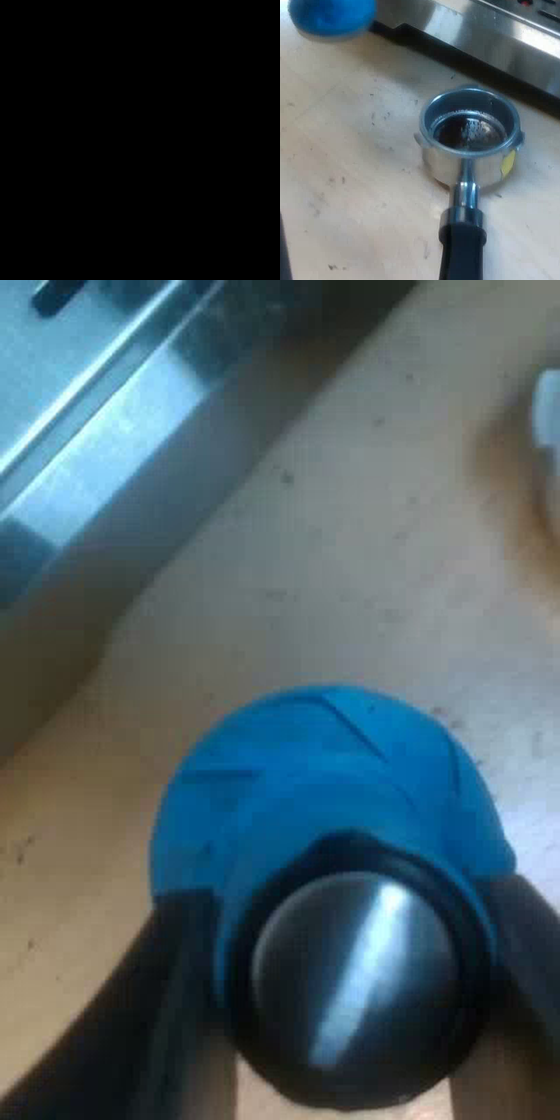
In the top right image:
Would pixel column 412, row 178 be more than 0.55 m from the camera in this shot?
No.
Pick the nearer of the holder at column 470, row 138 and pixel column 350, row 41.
The holder at column 470, row 138.
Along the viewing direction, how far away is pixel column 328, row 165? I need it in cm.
26.9 cm.
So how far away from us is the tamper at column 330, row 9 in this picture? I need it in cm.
23.6 cm.
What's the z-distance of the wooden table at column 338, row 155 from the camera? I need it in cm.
27.3 cm.
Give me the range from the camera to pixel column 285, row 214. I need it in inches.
9.7 in.
